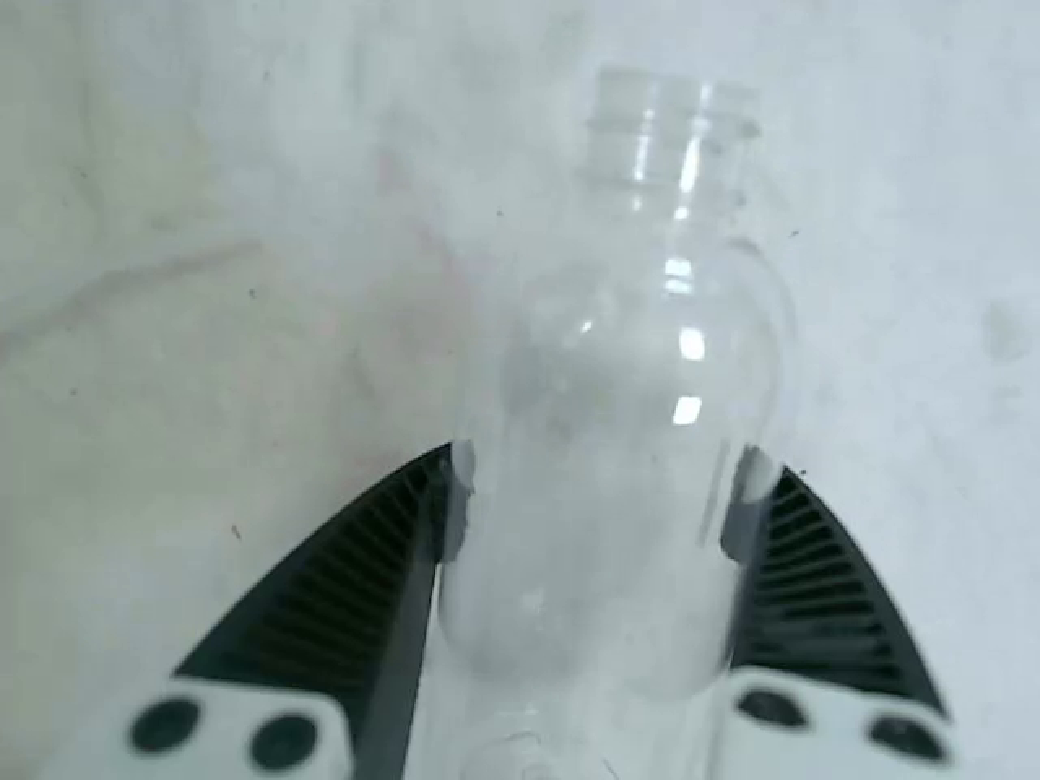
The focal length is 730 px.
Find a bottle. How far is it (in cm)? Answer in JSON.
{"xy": [626, 410], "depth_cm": 12.8}
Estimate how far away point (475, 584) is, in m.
0.14
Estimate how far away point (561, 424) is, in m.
0.13
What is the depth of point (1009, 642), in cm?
15.8
